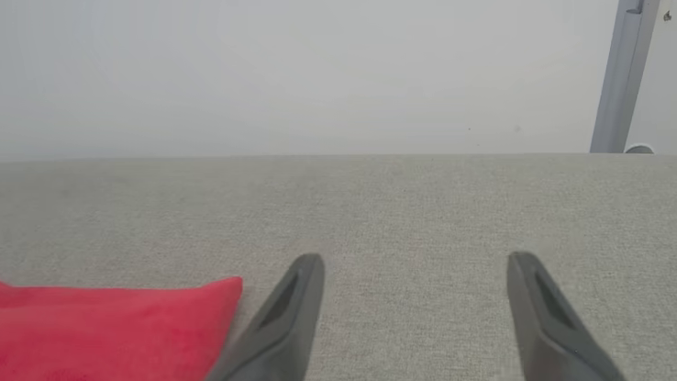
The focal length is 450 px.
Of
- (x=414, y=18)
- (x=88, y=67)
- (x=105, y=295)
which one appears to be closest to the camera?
(x=105, y=295)

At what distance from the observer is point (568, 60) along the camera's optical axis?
542 mm

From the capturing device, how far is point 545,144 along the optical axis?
24.09 inches

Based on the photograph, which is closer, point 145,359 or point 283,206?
point 145,359

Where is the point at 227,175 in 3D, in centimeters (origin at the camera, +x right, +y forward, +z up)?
(-10.5, 45.4, 1.4)

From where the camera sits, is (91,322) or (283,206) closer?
(91,322)

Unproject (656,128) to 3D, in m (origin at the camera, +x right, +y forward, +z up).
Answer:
(0.477, 0.619, 0.094)

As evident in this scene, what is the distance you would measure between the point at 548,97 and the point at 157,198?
48.1 cm

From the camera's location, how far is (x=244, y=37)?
1.993 ft

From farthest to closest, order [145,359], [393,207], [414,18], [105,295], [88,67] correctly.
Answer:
[88,67] → [414,18] → [393,207] → [105,295] → [145,359]

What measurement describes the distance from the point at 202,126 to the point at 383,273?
0.476m

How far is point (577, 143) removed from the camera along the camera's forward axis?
1.977 feet

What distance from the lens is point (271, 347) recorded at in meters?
0.081

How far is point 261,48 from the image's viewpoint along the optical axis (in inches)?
24.09

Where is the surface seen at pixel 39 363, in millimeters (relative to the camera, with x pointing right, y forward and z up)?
(-136, 226, -79)

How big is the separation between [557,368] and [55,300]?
31.6 cm

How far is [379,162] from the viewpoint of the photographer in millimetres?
444

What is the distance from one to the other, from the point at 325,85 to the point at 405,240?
35.1cm

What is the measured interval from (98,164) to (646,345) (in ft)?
1.750

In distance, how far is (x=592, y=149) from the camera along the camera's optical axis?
61.2 centimetres

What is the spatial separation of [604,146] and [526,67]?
18.8 centimetres

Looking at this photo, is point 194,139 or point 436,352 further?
point 194,139

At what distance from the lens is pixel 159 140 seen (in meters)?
0.723
